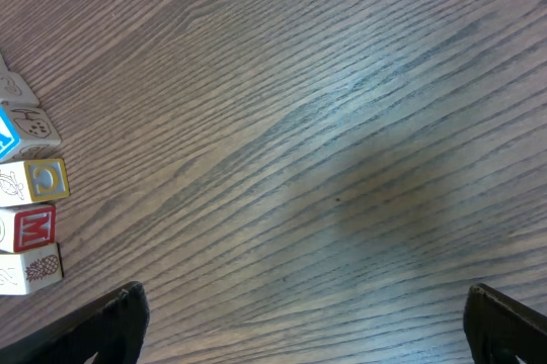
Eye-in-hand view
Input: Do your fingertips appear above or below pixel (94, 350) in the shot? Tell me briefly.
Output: The fingertips appear above pixel (94, 350) in the shot.
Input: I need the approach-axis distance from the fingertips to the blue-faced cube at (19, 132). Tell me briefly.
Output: Roughly 5.5 inches.
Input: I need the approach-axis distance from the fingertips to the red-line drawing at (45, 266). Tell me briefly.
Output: Roughly 4.9 inches.
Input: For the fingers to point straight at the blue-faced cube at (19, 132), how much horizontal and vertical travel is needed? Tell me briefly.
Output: 7.6 inches left and 0.4 inches up in the gripper frame.
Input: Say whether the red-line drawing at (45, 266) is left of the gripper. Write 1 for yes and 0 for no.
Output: 1
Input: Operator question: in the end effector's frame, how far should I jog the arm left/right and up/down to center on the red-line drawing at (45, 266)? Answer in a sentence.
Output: To line the gripper up with the red-line drawing at (45, 266) in its own frame, it should move 7.8 inches left and 3.6 inches down.
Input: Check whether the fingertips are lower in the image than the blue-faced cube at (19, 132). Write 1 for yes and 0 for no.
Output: 1.
